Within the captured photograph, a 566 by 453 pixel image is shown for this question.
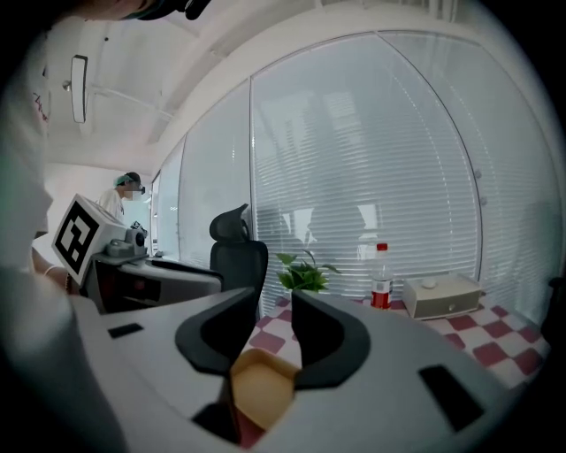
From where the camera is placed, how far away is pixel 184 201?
3.888 ft

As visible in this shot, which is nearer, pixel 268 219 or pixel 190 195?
pixel 268 219

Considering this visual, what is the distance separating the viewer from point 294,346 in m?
0.260

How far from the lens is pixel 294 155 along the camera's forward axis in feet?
2.006

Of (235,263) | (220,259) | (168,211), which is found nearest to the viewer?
(235,263)

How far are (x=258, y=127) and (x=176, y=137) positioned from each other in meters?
1.740

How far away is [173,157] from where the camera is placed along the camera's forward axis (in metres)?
1.488

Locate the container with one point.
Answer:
(261, 389)

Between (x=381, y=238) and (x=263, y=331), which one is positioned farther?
(x=381, y=238)

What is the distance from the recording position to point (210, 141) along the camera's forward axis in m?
0.997

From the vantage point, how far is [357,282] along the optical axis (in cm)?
47.5

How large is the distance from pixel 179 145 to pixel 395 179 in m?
2.274

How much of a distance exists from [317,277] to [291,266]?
9.4 centimetres

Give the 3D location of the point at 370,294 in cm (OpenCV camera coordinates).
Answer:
(36.7, 27.0, 43.8)

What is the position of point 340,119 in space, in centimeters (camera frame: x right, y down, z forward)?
(29.2, -50.1, 48.9)

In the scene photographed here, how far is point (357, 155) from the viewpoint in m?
0.469

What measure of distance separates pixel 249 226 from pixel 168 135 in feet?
8.902

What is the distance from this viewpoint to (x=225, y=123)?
2.961 ft
